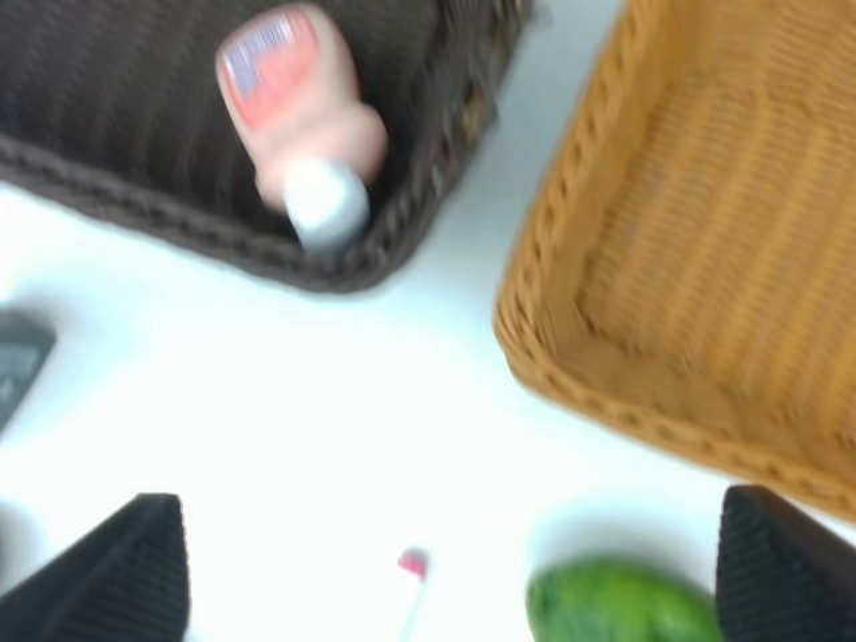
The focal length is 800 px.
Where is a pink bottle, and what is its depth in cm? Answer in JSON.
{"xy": [286, 74], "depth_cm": 30.5}
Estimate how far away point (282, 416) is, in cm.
35.9
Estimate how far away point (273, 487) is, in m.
0.356
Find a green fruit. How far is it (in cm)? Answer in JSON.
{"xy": [602, 598], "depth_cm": 29.6}
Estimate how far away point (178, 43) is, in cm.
37.1
